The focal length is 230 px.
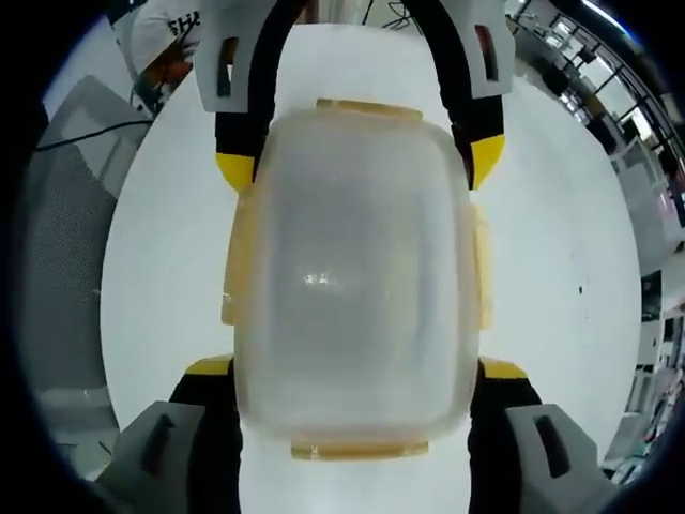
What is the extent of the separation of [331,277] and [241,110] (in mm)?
93

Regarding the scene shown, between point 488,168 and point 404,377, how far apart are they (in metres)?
0.122

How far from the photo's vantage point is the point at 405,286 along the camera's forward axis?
0.125 meters

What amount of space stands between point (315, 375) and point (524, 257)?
0.712ft

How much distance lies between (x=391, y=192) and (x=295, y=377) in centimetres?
12.1

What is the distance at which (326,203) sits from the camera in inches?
5.08

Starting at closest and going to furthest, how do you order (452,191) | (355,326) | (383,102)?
(355,326), (452,191), (383,102)

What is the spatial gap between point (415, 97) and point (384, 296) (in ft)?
0.778

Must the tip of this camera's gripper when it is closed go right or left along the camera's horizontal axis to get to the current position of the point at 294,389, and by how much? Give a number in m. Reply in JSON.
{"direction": "left", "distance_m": 0.042}

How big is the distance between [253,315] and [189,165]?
0.173 metres

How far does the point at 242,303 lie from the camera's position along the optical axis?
113 mm

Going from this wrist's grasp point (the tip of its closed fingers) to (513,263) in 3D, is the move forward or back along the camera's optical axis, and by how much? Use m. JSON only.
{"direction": "forward", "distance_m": 0.050}

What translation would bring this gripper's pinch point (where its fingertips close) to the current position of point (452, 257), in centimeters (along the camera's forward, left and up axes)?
(0.3, -5.1, 5.7)

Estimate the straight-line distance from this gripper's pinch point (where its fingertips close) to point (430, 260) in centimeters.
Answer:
6.6

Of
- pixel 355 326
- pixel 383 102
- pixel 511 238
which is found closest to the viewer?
pixel 355 326

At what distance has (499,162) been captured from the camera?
20.3cm

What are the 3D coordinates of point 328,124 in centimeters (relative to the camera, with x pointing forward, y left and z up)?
(13.7, 1.6, 9.4)

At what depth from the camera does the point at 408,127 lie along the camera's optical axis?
14.2cm

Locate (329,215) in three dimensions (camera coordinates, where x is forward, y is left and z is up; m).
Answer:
(0.128, 0.013, 0.026)

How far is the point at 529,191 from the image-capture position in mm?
201

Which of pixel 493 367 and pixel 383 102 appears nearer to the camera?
pixel 493 367

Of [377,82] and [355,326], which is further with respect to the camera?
[377,82]

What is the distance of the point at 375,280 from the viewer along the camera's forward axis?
0.124 meters

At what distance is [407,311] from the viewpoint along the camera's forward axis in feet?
0.400

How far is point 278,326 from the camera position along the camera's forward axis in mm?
114

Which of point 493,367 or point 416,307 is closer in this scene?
point 493,367

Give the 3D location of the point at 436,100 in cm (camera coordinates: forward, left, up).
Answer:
(21.5, -10.5, 19.8)
